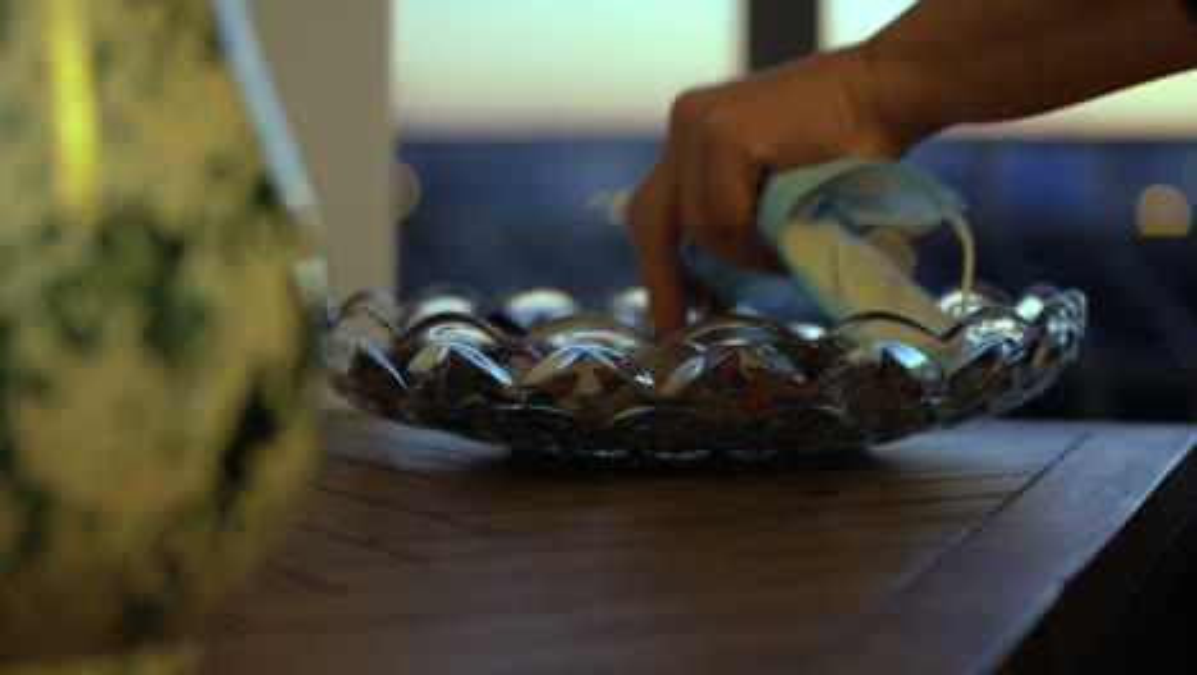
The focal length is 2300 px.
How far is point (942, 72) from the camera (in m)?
1.139
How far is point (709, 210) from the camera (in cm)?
109.1
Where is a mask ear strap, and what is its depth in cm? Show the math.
Location: (968, 256)
Opposite edges: (952, 205), (968, 313)
Size in pixels = sqrt((968 - 952)^2 + (313 - 205)^2) = 109 px
Real size ≈ 5.1 cm
Depth = focal length * real size / size in pixels = 2300 * 5.1 / 109 = 107.6 cm
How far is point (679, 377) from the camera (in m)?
0.846
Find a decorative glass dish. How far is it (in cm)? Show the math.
Location: (691, 374)
Opposite edges: (333, 374), (1075, 354)
Size in pixels = sqrt((1075 - 333)^2 + (374 - 354)^2) = 742 px
Real size ≈ 28.1 cm
Depth = focal length * real size / size in pixels = 2300 * 28.1 / 742 = 87.1 cm
